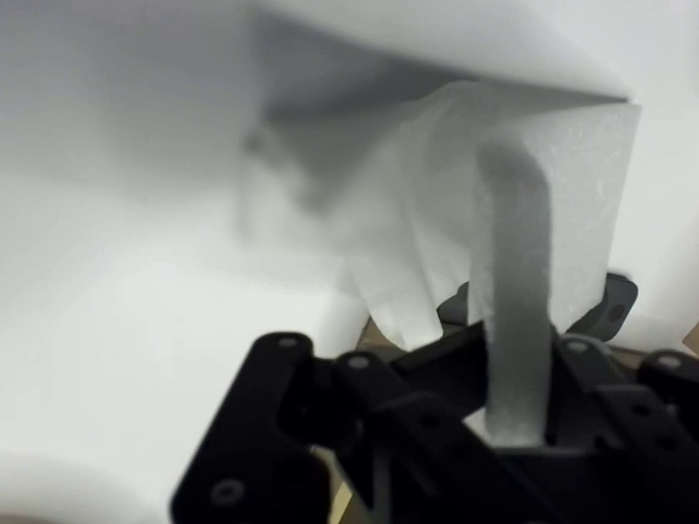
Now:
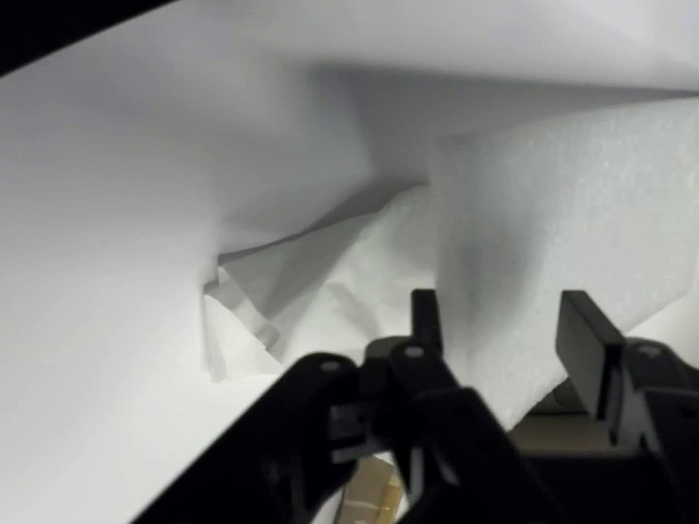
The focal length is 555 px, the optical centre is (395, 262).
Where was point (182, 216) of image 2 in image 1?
[236, 71]
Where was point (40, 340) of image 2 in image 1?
[80, 175]
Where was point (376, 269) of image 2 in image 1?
[417, 156]
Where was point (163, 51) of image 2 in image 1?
out of view
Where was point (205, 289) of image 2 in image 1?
[246, 153]
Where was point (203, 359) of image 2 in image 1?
[233, 226]
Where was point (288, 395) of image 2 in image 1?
on the gripper
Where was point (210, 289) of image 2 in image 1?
[251, 154]
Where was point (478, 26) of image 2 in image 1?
out of view
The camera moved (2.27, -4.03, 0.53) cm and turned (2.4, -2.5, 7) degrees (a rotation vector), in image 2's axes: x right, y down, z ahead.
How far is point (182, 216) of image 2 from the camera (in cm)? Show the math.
Same point in image 1: (236, 71)
Lens distortion: small
With the camera's turn undone = (236, 71) rotated by (-2.4, 2.5, -7) degrees = (244, 117)
Shift in y = 117 - 216 = -99 px
Pixels from centre = 117 - 262 = -145 px
Depth = (focal length * move down - pixels from centre * move ahead) / shift = (555 * (-4.03) - (-145) * 0.53) / (-99) = (-2236.65 - (-76.85)) / (-99) = -2159.8 / (-99) = 21.8 cm
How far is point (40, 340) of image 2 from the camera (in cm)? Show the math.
Same point in image 1: (80, 175)
Lens distortion: small
With the camera's turn undone = (80, 175) rotated by (-2.4, 2.5, -7) degrees = (106, 237)
Shift in y = 237 - 340 = -103 px
Pixels from centre = 237 - 262 = -25 px
Depth = (focal length * move down - pixels from centre * move ahead) / shift = (555 * (-4.03) - (-25) * 0.53) / (-103) = (-2236.65 - (-13.25)) / (-103) = -2223.4 / (-103) = 21.6 cm
